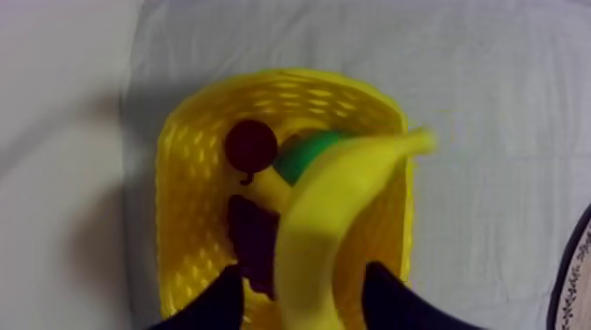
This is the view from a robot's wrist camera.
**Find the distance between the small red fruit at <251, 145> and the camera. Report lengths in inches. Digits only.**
12.1

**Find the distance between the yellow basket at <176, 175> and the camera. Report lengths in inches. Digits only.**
10.6

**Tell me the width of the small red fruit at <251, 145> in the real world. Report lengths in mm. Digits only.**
49

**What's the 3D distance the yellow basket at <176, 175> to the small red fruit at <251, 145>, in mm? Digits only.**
74

